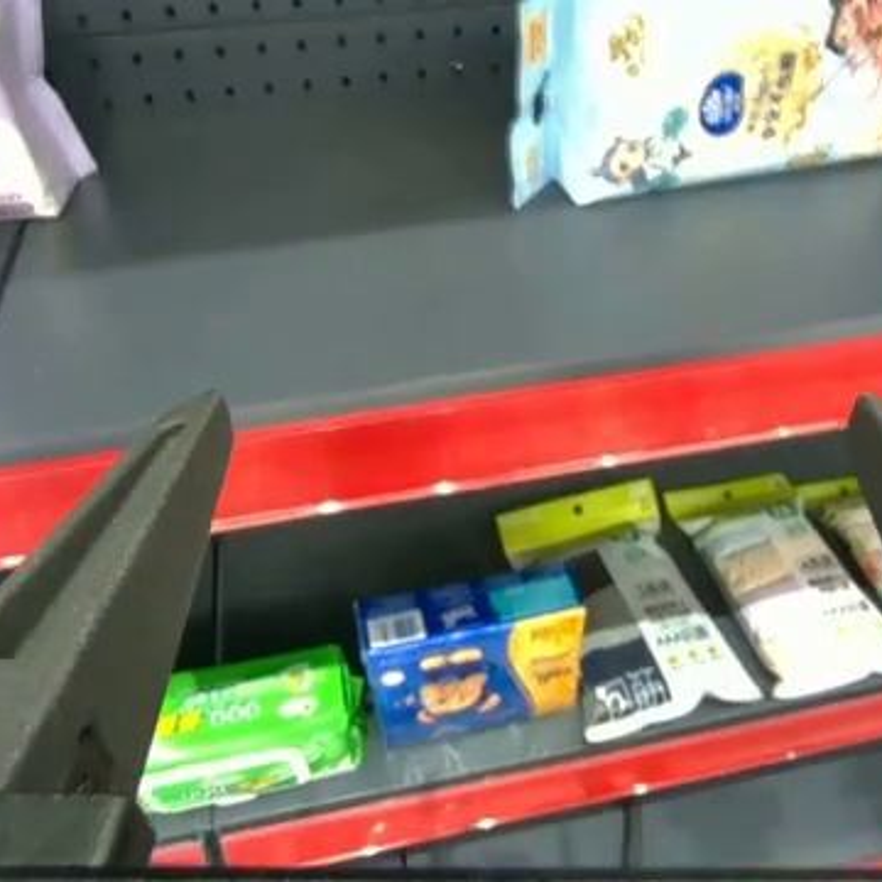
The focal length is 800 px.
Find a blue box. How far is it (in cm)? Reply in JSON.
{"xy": [471, 645], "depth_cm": 56.9}
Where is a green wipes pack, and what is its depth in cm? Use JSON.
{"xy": [258, 733], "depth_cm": 56.6}
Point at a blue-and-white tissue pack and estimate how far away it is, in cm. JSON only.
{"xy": [699, 89], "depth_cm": 39.7}
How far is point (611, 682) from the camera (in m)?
0.652
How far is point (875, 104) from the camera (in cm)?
43.4
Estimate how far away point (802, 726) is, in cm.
68.0
